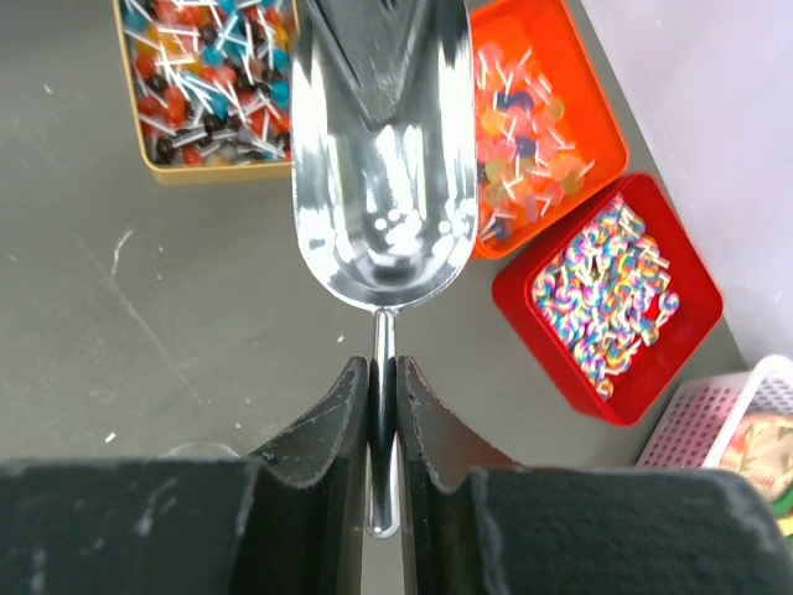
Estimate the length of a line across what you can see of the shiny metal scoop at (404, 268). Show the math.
True size: about 4.7 cm
Endpoints: (313, 272), (463, 267)
Apparent size = sqrt((463 - 313)^2 + (272 - 267)^2) = 150 px
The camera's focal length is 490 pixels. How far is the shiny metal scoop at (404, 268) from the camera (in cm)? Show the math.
Distance from the camera = focal length * true size / apparent size = 490 * 4.7 / 150 = 15.4 cm
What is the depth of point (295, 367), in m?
0.40
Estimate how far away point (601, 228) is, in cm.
49.1
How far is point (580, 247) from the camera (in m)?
0.47
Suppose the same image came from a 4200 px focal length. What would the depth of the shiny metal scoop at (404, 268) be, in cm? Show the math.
Distance from the camera = focal length * true size / apparent size = 4200 * 4.7 / 150 = 131.6 cm
